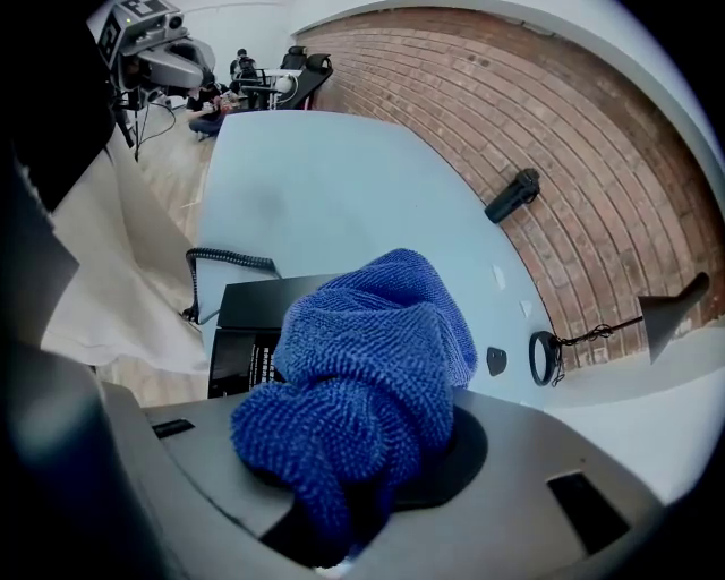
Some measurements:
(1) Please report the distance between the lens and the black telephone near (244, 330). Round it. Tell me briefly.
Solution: Roughly 13 centimetres from the viewpoint.
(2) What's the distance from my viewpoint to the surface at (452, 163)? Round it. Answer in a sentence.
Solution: That's 56 centimetres.
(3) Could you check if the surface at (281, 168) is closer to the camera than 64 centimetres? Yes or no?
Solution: Yes
